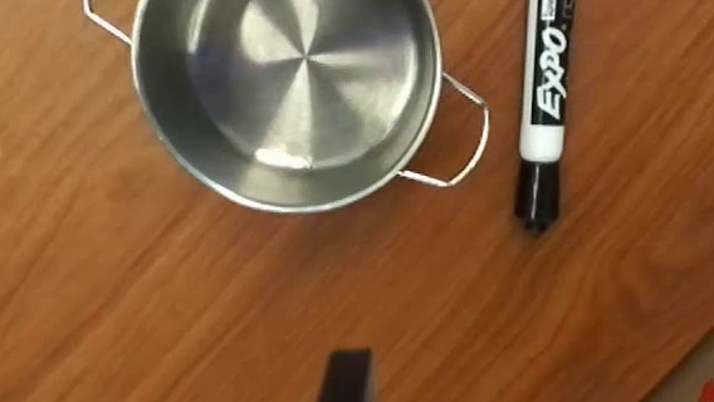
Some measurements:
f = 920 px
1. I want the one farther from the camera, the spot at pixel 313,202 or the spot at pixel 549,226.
The spot at pixel 549,226.
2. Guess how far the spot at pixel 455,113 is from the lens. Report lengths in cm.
36.5 cm.
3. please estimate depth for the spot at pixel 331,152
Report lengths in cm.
36.8 cm.
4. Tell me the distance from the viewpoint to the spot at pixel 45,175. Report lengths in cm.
37.3 cm.
